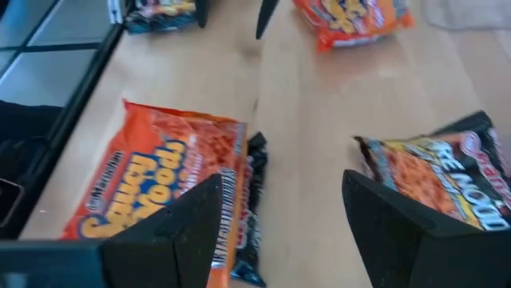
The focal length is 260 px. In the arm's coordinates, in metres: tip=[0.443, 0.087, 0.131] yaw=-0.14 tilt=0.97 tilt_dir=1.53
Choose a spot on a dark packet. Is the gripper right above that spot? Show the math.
Dark packet: at (243, 273)
Going straight down, the gripper lands at: (290, 255)
Gap right in the picture ≈ -0.035 m
Gap up in the picture ≈ -0.016 m
Picture right, in the arm's axes = (cos(yaw), sin(yaw)) = (cos(-0.14), sin(-0.14)) = (0.990, -0.140)
Picture up, in the arm's axes = (-sin(yaw), cos(yaw)) = (0.140, 0.990)
Move = gap right × picture right + gap up × picture up = -0.035 × (0.990, -0.140) + (-0.016) × (0.140, 0.990) = (-0.037, -0.011) m
Goal = tip + move = (0.443, 0.087) + (-0.037, -0.011) = (0.406, 0.076) m
Length of the move = √((-0.037)² + (-0.011)²) = 0.039 m
Lined up (within 0.02 m)? 0.039 ≥ 0.02, so no
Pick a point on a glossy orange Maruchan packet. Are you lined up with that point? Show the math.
Glossy orange Maruchan packet: at (352, 22)
Going straight down, the gripper lands at: (290, 255)
Gap right in the picture ≈ 0.094 m
Gap up in the picture ≈ 0.243 m
Picture right, in the arm's axes = (cos(yaw), sin(yaw)) = (cos(-0.14), sin(-0.14)) = (0.990, -0.140)
Picture up, in the arm's axes = (-sin(yaw), cos(yaw)) = (0.140, 0.990)
Move = gap right × picture right + gap up × picture up = 0.094 × (0.990, -0.140) + 0.243 × (0.140, 0.990) = (0.127, 0.227) m
Goal = tip + move = (0.443, 0.087) + (0.127, 0.227) = (0.570, 0.314) m
Length of the move = √(0.127² + 0.227²) = 0.260 m
Lined up (within 0.02 m)? 0.260 ≥ 0.02, so no
